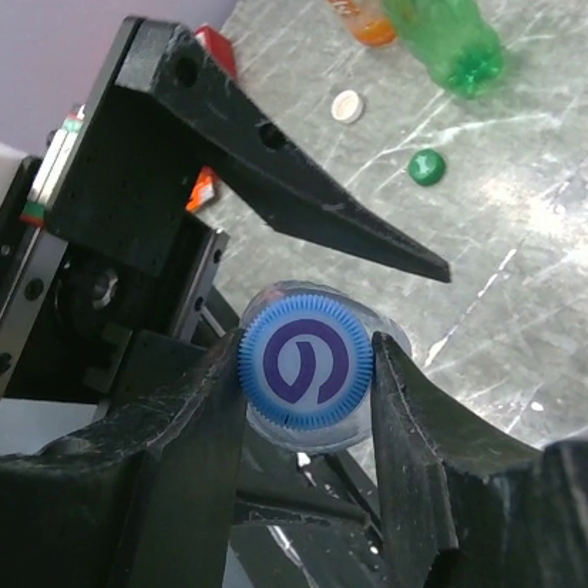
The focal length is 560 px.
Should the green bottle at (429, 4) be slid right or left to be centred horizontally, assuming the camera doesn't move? Left.
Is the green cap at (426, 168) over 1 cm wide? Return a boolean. True
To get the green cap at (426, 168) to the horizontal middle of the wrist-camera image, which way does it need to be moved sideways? Left.
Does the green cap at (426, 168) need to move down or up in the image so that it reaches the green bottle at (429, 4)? Up.
